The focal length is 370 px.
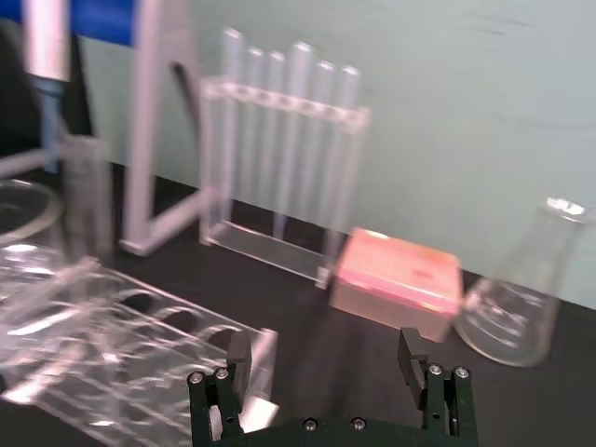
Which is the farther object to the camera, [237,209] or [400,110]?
[400,110]

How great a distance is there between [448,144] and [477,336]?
1.462 feet

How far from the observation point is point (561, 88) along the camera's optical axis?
586 mm

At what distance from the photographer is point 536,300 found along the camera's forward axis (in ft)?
1.03

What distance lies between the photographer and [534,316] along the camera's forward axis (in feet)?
1.04

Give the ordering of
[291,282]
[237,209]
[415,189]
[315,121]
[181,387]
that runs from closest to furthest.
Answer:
[181,387] < [315,121] < [291,282] < [237,209] < [415,189]

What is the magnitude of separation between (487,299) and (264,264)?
9.09 inches

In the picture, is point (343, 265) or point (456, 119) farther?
point (456, 119)

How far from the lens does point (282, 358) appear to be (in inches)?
12.44

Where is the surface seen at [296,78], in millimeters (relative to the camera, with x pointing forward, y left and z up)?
(324, 1, 129)

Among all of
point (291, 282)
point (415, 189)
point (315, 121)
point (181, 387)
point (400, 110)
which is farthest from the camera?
point (415, 189)

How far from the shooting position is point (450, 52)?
2.005 feet

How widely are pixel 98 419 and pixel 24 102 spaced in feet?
2.75

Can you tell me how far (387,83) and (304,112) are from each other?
1.310 feet

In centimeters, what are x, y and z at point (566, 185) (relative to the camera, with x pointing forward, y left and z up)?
(65.3, -48.4, 6.9)

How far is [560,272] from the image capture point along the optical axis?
310 mm

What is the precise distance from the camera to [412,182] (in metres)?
0.75

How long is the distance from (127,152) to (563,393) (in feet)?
3.30

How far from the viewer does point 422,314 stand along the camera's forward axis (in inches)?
13.55

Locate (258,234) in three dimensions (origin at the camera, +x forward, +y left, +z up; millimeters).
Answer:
(463, 49, -13)

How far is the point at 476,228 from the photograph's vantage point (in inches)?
29.47

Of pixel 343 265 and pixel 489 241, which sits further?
pixel 489 241

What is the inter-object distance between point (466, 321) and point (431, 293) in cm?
5.1
